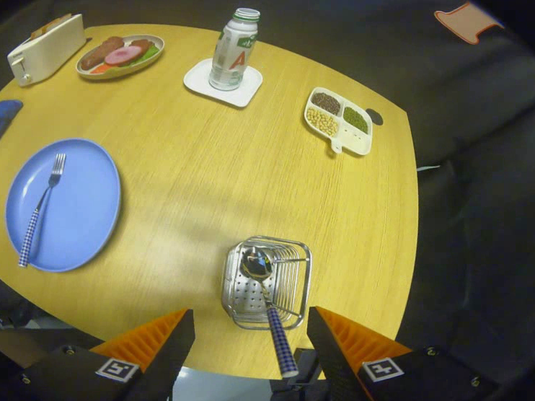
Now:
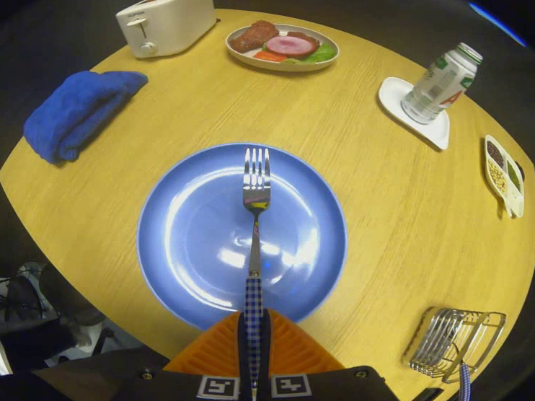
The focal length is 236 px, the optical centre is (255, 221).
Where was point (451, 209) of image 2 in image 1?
[248, 155]
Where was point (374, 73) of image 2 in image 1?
[197, 58]
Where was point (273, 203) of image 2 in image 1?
[79, 176]
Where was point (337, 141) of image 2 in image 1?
[135, 122]
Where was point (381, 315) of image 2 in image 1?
[173, 253]
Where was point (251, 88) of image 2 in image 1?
[85, 96]
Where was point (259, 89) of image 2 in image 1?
[89, 96]
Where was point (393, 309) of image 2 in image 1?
[185, 247]
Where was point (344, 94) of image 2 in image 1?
[155, 83]
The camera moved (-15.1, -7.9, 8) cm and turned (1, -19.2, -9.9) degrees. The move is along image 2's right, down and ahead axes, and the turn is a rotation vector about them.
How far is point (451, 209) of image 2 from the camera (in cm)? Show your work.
Match in image 1: (248, 155)
Lens distortion: too large to triangulate
Estimated depth ≈ 24.6 cm
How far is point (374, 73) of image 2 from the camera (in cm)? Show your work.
Match in image 1: (197, 58)
Lens distortion: too large to triangulate
Estimated depth ≈ 32.0 cm
